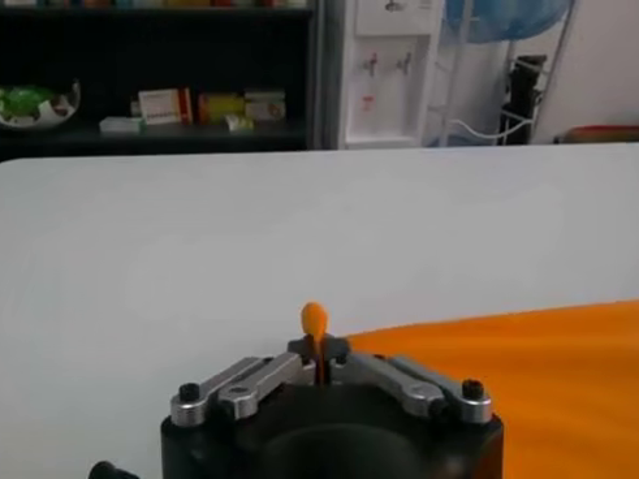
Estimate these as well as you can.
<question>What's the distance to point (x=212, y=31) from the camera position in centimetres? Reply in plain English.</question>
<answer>From where the picture was taken, point (x=212, y=31) is about 150 centimetres away.</answer>
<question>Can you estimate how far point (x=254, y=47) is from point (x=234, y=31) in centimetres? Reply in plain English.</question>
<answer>The real-world distance between point (x=234, y=31) and point (x=254, y=47) is approximately 9 centimetres.</answer>
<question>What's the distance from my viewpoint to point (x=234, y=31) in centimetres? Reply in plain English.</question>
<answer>Seen from the camera, point (x=234, y=31) lies at a depth of 151 centimetres.</answer>
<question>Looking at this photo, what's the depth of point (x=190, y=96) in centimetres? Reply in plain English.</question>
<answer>Seen from the camera, point (x=190, y=96) lies at a depth of 154 centimetres.</answer>
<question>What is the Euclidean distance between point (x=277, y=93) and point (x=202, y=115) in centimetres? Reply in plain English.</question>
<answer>distance from point (x=277, y=93) to point (x=202, y=115) is roughly 29 centimetres</answer>
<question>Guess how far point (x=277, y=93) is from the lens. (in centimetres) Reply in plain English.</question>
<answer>The picture puts point (x=277, y=93) at a depth of 158 centimetres.</answer>
